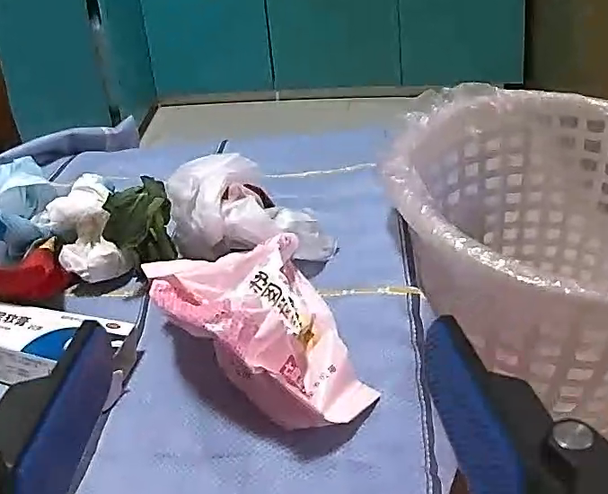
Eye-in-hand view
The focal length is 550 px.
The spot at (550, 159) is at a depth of 46.0 cm.
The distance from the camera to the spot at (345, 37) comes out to 169.0 cm.
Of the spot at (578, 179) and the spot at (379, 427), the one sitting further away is the spot at (578, 179).
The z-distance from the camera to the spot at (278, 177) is 46.4 cm.
